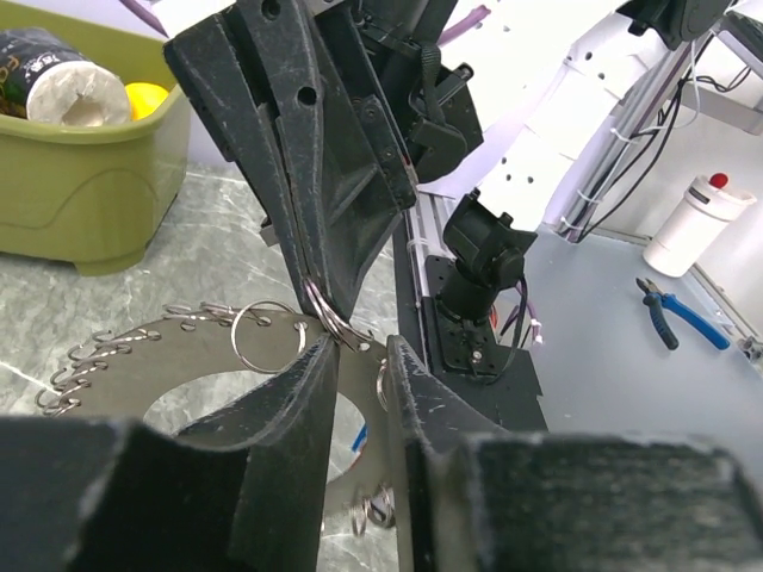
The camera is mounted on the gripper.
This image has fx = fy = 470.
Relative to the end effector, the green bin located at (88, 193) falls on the left.
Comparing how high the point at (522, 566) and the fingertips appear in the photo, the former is lower.
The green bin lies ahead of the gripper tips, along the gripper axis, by 23.3 cm.
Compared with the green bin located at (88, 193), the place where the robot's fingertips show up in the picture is lower.
